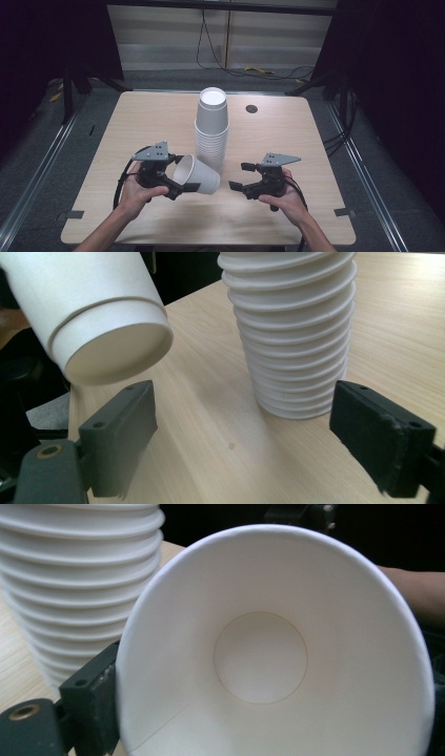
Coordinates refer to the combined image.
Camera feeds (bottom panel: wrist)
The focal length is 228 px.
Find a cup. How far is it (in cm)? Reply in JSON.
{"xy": [259, 656], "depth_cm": 11.4}
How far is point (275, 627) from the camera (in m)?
0.110
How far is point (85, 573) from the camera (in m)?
0.108
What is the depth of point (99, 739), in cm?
6.3
